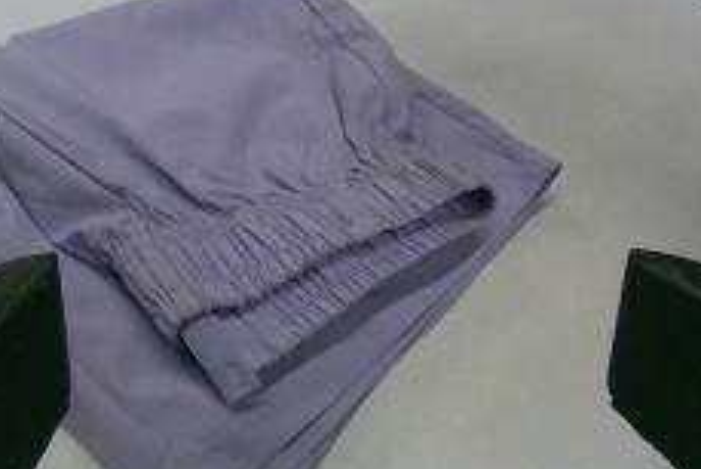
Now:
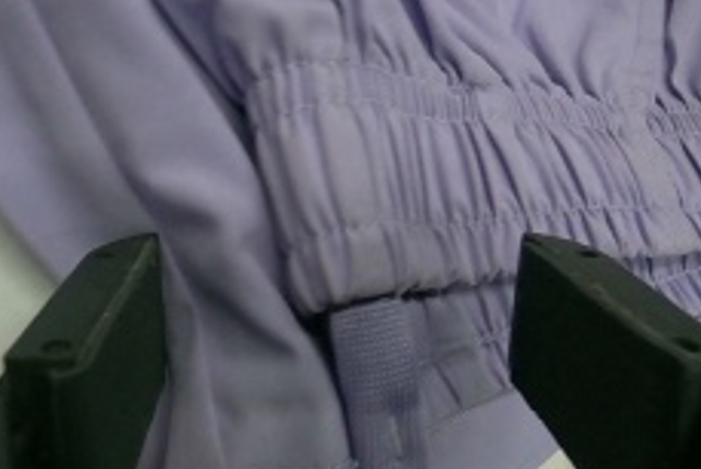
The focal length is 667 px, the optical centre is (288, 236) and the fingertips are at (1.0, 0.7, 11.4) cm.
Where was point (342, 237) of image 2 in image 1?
[169, 298]
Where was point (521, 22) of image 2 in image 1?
[262, 170]
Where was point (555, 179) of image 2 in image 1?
[286, 232]
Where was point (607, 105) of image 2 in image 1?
[318, 186]
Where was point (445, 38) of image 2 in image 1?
[206, 198]
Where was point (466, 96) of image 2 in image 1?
[228, 218]
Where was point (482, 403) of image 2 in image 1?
[294, 348]
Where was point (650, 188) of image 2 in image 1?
[349, 212]
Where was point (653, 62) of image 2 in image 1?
[343, 154]
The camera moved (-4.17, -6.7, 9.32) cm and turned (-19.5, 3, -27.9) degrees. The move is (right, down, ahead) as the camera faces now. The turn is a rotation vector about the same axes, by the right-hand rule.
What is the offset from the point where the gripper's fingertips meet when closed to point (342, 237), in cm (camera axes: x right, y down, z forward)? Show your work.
In image 1: (169, 298)
Lens distortion: small
Corrected for the turn = (169, 298) rotated by (19.5, -3, 27.9) degrees = (168, -1)
Disparity in y = -1 − 237 = -238 px
Pixels from centre = -1 − 236 = -237 px
Depth = (focal length × move down − pixels from centre × move ahead) / disparity = (667 × (-6.7) − (-237) × 9.32) / (-238) = (-4468.9 − (-2208.84)) / (-238) = -2260.06 / (-238) = 9.5 cm
Right of the camera = (x − centre x) × depth / focal length = (342 − 288) × 9.5 / 667 = 0.8 cm
Down from the camera = (y − centre y) × depth / focal length = (237 − 236) × 9.5 / 667 = 0.0 cm
Offset = (right, down, depth) − fingertips = (0.8, 0.0, 9.5) − (1.0, 0.7, 11.4) = (-0.2, -0.7, -1.9) cm
Between the fingers? maybe
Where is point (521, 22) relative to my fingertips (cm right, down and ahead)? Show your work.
In image 1: (262, 170)
Lens distortion: small
Corrected for the turn = (262, 170) rotated by (19.5, -3, 27.9) degrees = (320, -82)
Disparity in x = 320 − 521 = -201 px
Pixels from centre = 320 − 288 = 32 px
Depth = (focal length × move right − pixels from centre × move ahead) / disparity = (667 × (-4.17) − 32 × 9.32) / (-201) = (-2781.39 − 298.24) / (-201) = -3079.63 / (-201) = 15.3 cm
Right of the camera = (x − centre x) × depth / focal length = (521 − 288) × 15.3 / 667 = 5.3 cm
Down from the camera = (y − centre y) × depth / focal length = (22 − 236) × 15.3 / 667 = -4.9 cm
Offset = (right, down, depth) − fingertips = (5.3, -4.9, 15.3) − (1.0, 0.7, 11.4) = (4.3, -5.6, 3.9) cm
Between the fingers? no
